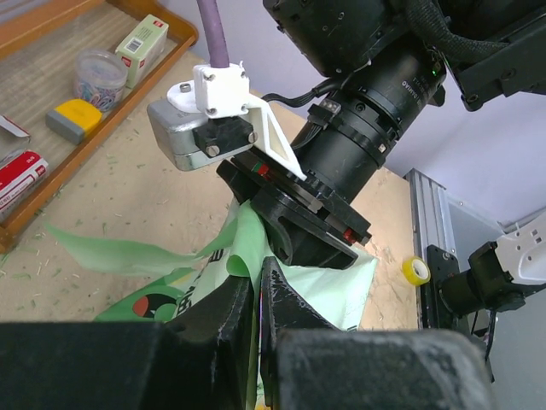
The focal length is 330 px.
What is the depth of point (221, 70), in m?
0.131
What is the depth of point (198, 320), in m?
0.079
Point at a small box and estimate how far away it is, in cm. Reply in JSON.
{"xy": [142, 46], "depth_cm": 46.9}
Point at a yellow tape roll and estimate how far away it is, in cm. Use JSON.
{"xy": [415, 271], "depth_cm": 57.8}
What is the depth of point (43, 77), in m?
0.433
